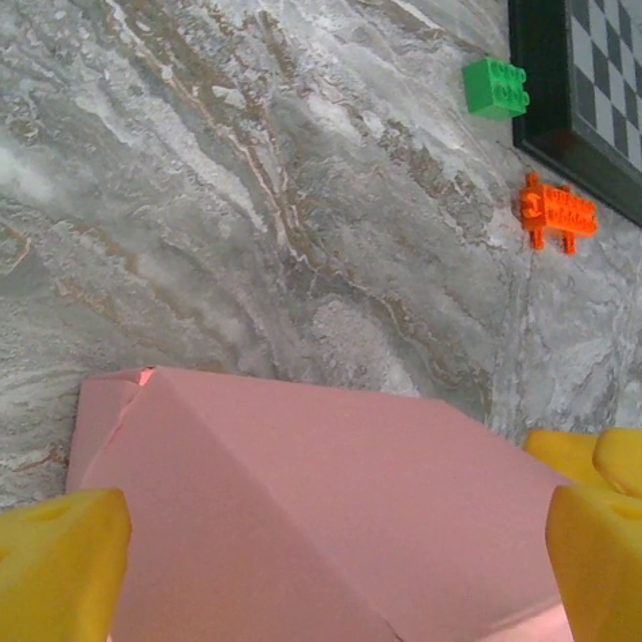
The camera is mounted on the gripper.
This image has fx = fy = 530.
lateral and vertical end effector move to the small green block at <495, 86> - Right 4 inches, up 2 inches.
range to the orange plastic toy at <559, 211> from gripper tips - 15 inches.
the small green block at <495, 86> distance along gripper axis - 12 inches.
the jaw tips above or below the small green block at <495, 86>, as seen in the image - Below.
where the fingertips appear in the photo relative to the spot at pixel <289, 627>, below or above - Above.
